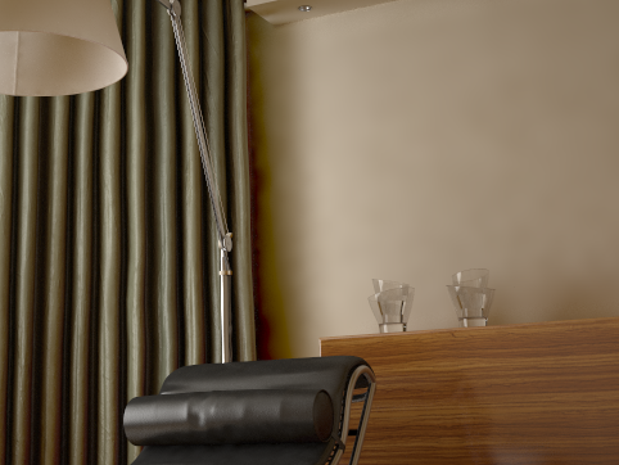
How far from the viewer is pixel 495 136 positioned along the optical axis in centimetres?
397

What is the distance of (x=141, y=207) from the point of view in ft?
13.0

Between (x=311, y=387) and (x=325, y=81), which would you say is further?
(x=325, y=81)

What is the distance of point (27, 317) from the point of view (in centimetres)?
376

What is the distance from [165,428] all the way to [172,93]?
1.52 metres

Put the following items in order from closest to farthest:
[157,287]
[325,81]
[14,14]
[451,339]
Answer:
[14,14] → [451,339] → [157,287] → [325,81]

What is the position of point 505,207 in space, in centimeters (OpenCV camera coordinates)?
(67, -9, 391)

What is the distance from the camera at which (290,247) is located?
424 cm

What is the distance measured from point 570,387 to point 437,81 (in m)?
1.29

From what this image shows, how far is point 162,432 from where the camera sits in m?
2.97

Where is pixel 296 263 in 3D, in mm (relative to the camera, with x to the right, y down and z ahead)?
(-51, 115, 4217)

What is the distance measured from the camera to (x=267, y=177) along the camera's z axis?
170 inches

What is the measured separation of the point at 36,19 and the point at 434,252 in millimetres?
2019

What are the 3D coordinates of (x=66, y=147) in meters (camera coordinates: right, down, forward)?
(-0.85, -0.30, 3.93)

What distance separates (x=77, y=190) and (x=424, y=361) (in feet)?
4.44

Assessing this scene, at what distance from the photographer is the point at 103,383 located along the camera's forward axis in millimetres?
3862

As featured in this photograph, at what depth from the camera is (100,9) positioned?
2451 millimetres

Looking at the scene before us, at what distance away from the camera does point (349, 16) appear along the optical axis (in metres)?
4.28

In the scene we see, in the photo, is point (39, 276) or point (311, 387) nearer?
point (311, 387)

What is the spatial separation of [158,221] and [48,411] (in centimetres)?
75

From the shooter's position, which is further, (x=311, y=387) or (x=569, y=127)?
(x=569, y=127)

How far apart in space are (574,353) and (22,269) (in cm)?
180

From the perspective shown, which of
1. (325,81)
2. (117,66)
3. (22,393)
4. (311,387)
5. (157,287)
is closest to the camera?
(117,66)
